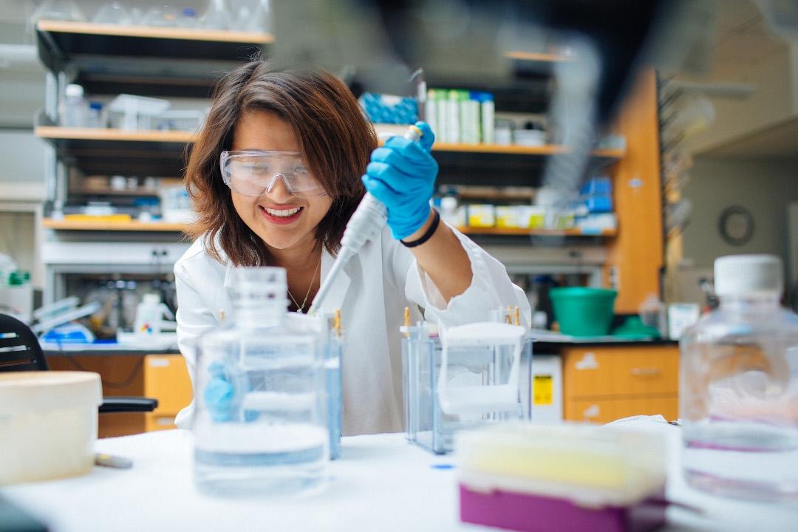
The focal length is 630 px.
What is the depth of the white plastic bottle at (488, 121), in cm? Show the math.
Edge pixels: (487, 92), (488, 144)
Actual span ≈ 28.6 cm
Span in the image = √((488 − 487)² + (144 − 92)²) = 52 px
Depth = focal length × actual span ÷ span in the image = 630 × 28.6 ÷ 52 = 346.5 cm
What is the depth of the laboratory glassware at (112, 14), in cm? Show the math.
Edge pixels: (92, 18), (131, 21)
Actual span ≈ 19.1 cm
Span in the image = √((131 − 92)² + (21 − 18)²) = 39 px
Depth = focal length × actual span ÷ span in the image = 630 × 19.1 ÷ 39 = 308.5 cm
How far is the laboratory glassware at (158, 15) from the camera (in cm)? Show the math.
Edge pixels: (141, 17), (177, 19)
Actual span ≈ 17.7 cm
Span in the image = √((177 − 141)² + (19 − 17)²) = 36 px
Depth = focal length × actual span ÷ span in the image = 630 × 17.7 ÷ 36 = 309.8 cm
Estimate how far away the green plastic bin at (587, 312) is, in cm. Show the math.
Edge pixels: (548, 295), (617, 295)
Actual span ≈ 33.6 cm
Span in the image = 617 − 548 = 69 px
Depth = focal length × actual span ÷ span in the image = 630 × 33.6 ÷ 69 = 306.8 cm
